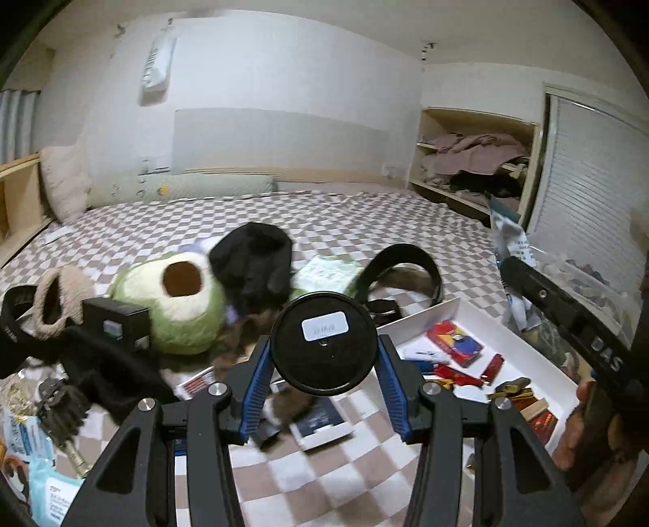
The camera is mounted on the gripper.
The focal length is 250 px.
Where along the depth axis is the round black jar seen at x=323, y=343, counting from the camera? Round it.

It's about 4 inches away.

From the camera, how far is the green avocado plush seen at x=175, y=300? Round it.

About 10 inches from the camera.

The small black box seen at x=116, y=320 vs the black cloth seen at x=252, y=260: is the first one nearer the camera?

Yes

